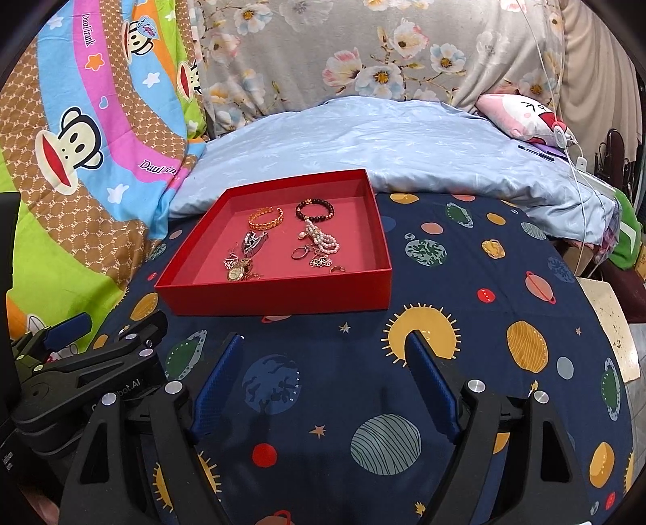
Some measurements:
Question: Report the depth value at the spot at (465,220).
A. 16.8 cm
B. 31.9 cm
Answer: B.

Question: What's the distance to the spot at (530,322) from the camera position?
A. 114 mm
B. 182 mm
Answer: B.

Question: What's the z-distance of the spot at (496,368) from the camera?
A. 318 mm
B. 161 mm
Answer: B.

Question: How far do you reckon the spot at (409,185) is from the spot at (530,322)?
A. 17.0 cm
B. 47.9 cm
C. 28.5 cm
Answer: C.

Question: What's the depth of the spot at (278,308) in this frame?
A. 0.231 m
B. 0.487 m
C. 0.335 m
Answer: A.

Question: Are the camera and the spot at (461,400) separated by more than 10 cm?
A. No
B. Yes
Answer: A.

